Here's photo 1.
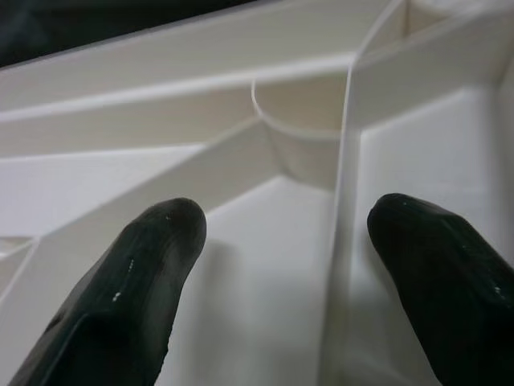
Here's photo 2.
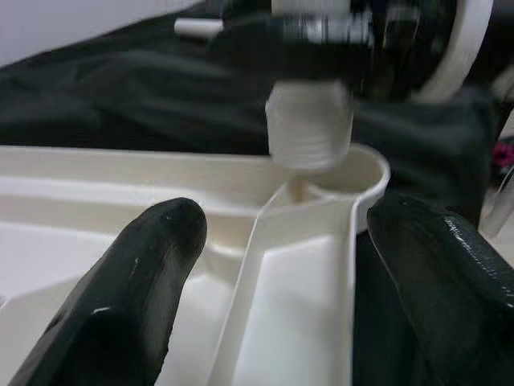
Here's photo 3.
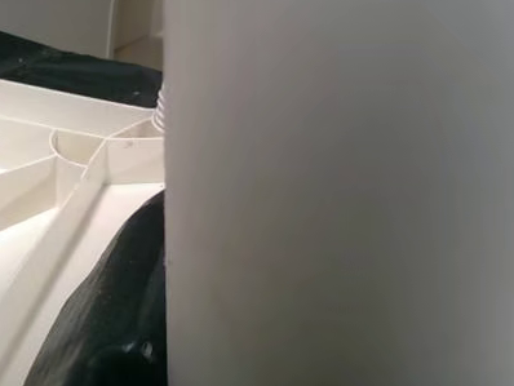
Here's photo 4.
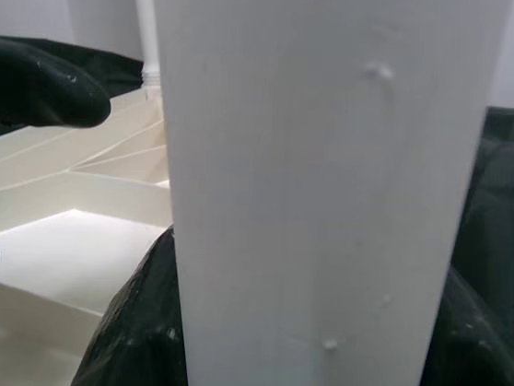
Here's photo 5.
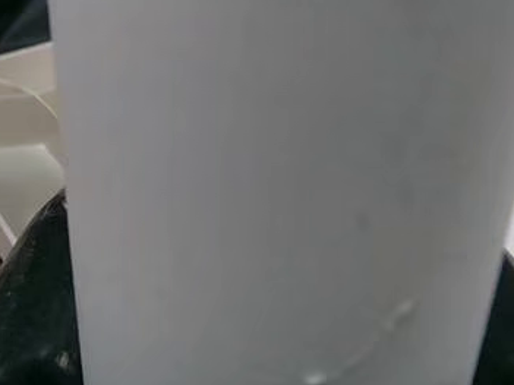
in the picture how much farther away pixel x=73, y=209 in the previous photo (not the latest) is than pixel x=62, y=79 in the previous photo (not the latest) Pixel x=73, y=209 in the previous photo (not the latest) sits 17.9 cm further back.
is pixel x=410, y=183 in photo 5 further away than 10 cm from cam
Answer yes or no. no
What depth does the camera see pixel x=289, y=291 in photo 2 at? It's 17.1 cm away.
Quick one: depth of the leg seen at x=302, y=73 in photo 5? About 4.9 cm from the camera.
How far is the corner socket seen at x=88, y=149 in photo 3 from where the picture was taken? I'd say 27.7 cm.
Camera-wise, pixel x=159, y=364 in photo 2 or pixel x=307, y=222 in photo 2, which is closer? Pixel x=159, y=364 in photo 2 is in front.
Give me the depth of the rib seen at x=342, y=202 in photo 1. Close to 11.1 cm.
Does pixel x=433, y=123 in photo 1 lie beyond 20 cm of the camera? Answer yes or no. no
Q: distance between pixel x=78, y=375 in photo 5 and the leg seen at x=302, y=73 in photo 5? Best guess: 3.7 cm.
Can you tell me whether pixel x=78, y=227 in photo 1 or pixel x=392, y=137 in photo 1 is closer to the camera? Pixel x=392, y=137 in photo 1, I think.
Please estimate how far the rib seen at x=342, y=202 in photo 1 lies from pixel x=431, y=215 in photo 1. 3.9 cm or so.
